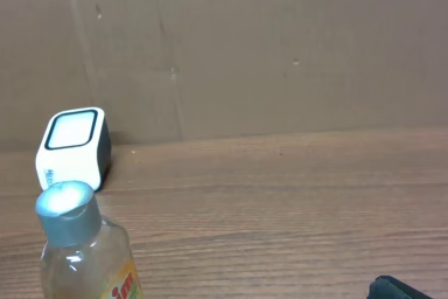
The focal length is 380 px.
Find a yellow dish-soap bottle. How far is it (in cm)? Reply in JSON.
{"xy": [90, 275], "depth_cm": 21.2}
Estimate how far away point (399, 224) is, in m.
0.38
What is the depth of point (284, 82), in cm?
58.4
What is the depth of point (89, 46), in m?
0.62
